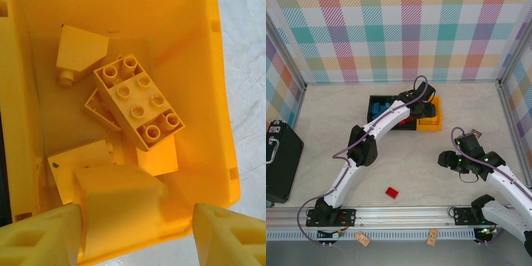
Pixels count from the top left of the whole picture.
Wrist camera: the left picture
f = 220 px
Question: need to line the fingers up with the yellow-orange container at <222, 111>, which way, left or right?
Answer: Right

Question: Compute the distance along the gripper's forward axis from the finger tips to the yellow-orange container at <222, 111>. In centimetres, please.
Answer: 5.5 centimetres

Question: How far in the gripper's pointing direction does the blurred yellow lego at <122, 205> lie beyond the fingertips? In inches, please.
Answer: 0.5 inches

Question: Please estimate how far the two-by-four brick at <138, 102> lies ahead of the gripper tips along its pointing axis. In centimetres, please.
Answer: 6.7 centimetres

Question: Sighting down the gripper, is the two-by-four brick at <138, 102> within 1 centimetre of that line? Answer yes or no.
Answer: No

